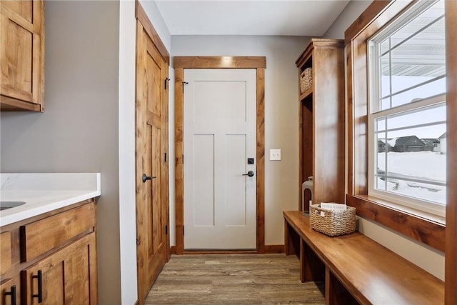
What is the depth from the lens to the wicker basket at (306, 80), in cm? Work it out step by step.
Opposite edges: (306, 68), (306, 91)
True size parallel to the image plane ≈ 23.5 cm
Size in pixels = 91 − 68 = 23 px
Focal length ≈ 230 px
Distance = focal length × true size ÷ size in pixels = 230 × 23.5 ÷ 23 = 235.0 cm
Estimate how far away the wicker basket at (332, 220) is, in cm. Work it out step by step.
Opposite edges: (309, 220), (356, 220)
True size parallel to the image plane ≈ 35.4 cm
Size in pixels = 356 − 309 = 47 px
Distance = focal length × true size ÷ size in pixels = 230 × 35.4 ÷ 47 = 173.2 cm
